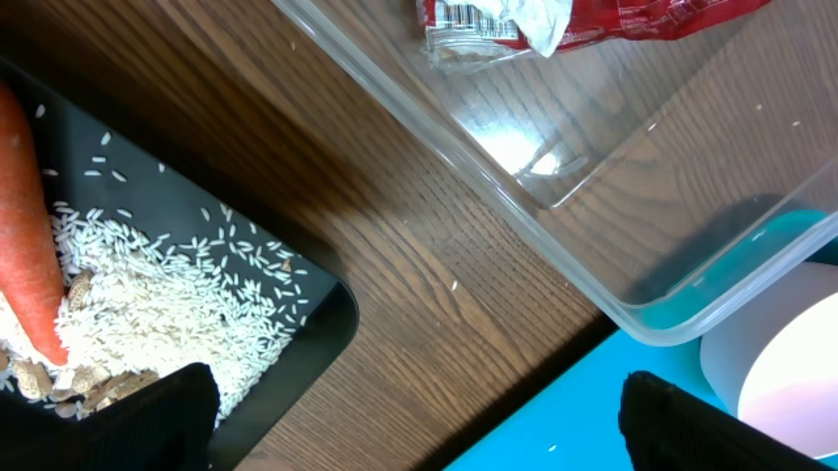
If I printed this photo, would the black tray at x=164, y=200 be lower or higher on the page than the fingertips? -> Higher
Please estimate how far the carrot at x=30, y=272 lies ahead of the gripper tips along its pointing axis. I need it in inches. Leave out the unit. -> 3.2
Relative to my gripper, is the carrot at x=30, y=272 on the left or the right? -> left
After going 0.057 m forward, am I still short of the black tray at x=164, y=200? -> Yes
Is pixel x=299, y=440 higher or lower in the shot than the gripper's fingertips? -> Lower
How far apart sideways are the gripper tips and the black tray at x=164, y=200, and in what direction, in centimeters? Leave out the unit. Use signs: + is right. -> -11.5
